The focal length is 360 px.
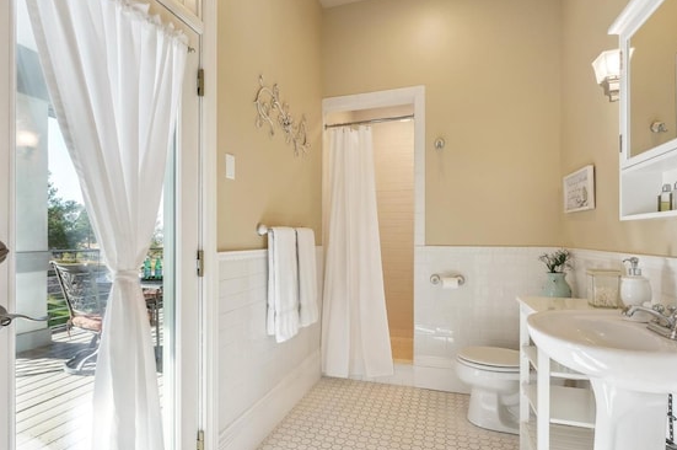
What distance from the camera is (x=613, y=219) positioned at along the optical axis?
175cm

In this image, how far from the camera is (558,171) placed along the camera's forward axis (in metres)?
2.49

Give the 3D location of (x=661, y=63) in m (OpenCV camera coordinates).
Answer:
(1.13, -0.57, 1.27)

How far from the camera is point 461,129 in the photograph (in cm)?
267

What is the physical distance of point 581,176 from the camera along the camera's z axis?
206 cm

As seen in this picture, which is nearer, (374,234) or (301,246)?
(301,246)

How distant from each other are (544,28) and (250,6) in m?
2.02

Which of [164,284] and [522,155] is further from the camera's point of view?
[522,155]

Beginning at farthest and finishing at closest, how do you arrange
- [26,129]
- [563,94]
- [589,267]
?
[563,94] > [589,267] > [26,129]

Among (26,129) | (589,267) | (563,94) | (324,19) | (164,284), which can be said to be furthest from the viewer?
(324,19)

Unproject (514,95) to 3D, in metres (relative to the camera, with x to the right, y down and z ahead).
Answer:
(1.25, -0.93, 2.57)

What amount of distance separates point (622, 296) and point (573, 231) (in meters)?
0.98

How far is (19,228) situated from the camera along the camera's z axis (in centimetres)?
91

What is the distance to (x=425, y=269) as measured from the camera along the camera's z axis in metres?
2.71

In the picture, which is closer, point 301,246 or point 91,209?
point 91,209

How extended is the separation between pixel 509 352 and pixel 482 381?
320mm

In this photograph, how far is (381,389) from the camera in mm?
2674

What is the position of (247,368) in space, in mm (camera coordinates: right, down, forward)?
(-479, 753, 1857)

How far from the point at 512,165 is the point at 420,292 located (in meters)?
1.13

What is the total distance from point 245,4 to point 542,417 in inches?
94.6

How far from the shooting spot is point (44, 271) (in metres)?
0.97

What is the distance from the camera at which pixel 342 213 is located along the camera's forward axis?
280cm

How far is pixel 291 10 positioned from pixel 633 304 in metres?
2.53
